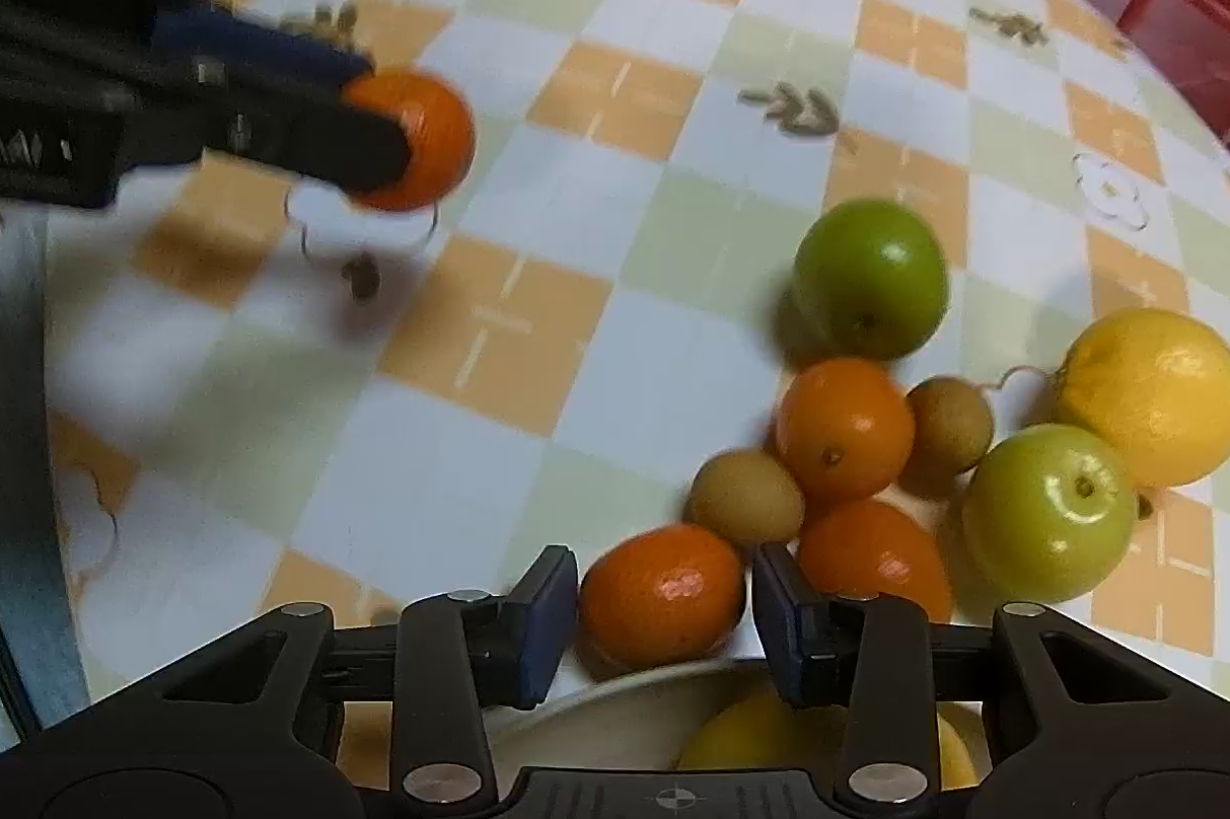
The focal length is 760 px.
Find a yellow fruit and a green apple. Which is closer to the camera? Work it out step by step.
Yellow fruit: pixel (762, 736), depth ≈ 12.1 cm
Green apple: pixel (869, 278), depth ≈ 19.3 cm
Depths: 12.1 < 19.3
Closer to the camera: yellow fruit
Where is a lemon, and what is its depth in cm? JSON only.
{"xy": [1154, 395], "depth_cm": 17.9}
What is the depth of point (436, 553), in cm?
18.1
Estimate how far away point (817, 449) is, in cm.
17.4
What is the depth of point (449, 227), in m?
0.23
